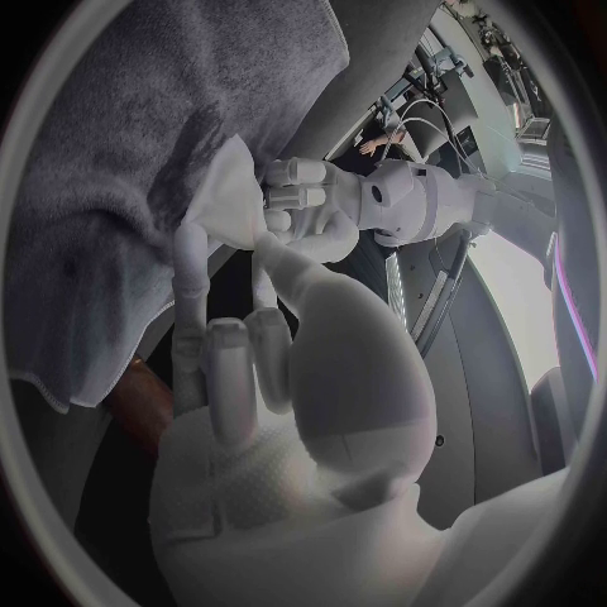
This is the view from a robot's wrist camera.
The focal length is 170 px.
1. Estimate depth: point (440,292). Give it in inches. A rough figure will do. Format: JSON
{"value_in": 25}
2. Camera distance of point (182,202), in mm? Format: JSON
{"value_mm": 107}
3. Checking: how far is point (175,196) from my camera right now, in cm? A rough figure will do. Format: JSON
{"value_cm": 9}
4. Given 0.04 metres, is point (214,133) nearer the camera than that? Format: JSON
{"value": false}
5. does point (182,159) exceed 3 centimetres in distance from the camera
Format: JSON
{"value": true}
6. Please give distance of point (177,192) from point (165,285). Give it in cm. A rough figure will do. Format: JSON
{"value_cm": 11}
